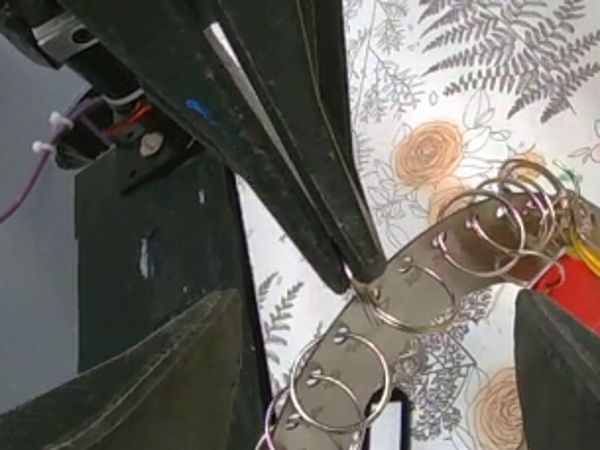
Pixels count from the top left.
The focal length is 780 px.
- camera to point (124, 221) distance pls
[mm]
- Roughly 517 millimeters
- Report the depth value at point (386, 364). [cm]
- Roughly 17.3 centimeters
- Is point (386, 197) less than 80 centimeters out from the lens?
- Yes
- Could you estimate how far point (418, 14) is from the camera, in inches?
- Roughly 17.7 inches
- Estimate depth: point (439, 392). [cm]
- Roughly 32.1 centimeters
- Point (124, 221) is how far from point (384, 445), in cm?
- Roughly 26.2 centimeters
